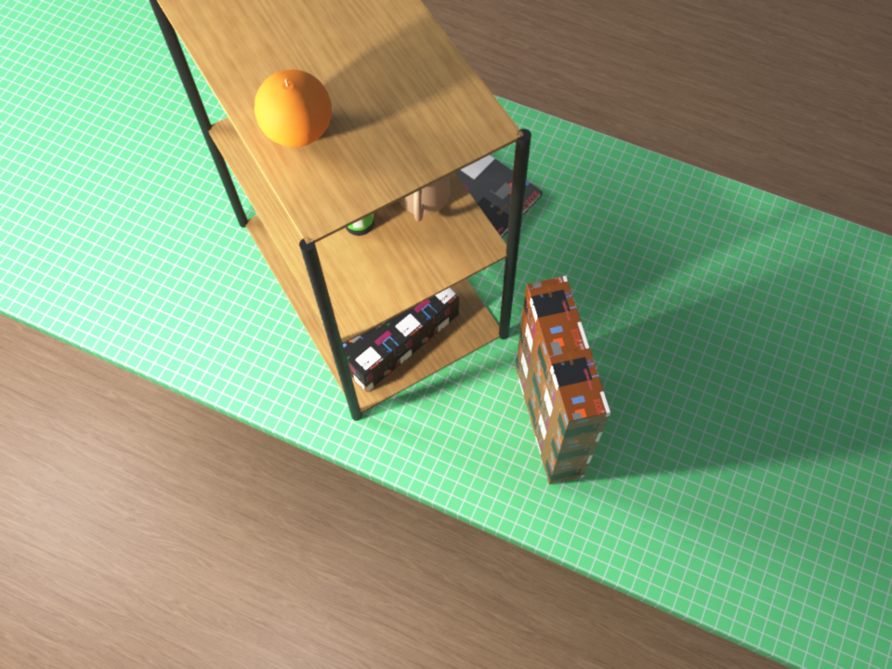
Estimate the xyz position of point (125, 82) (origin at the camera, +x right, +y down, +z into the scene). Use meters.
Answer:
(-0.606, -0.478, 1.798)

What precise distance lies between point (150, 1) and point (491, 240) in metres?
0.535

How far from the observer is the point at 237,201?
5.208 feet

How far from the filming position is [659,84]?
2.919 m

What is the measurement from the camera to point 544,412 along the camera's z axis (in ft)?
4.443

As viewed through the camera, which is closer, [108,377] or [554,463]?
[554,463]

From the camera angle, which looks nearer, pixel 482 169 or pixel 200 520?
pixel 482 169

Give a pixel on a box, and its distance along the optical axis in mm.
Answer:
[399, 338], 1485 mm

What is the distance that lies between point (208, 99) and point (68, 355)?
1.092 m

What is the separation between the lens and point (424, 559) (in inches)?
91.38

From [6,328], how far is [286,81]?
1919 mm

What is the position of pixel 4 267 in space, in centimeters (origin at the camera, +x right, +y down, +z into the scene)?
(-76.0, -11.6, 163.3)

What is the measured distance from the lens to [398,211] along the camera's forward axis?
53.10 inches

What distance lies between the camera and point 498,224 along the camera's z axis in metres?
1.637

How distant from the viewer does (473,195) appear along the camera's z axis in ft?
5.455

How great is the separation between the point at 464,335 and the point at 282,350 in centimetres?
29.9

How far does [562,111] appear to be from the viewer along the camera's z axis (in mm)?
2880
